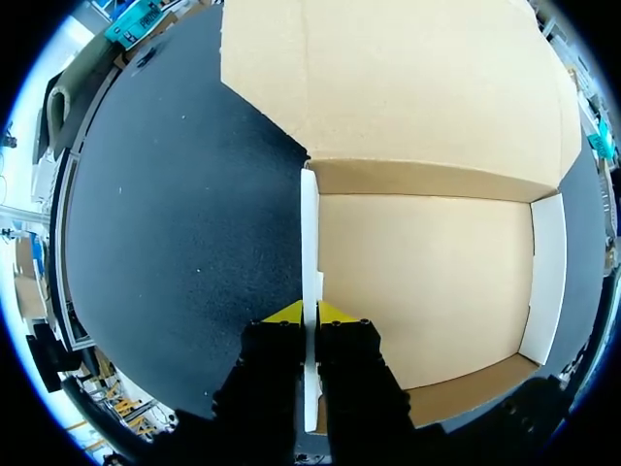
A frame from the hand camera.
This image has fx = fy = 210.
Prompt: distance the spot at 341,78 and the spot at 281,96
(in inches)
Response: 1.0 in

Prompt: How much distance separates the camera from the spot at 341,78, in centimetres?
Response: 6.5 cm

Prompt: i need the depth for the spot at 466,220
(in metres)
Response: 0.111 m

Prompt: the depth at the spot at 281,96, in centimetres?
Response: 7.1 cm

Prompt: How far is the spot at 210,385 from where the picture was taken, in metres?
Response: 0.115 m

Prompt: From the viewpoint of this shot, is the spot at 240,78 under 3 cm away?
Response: no

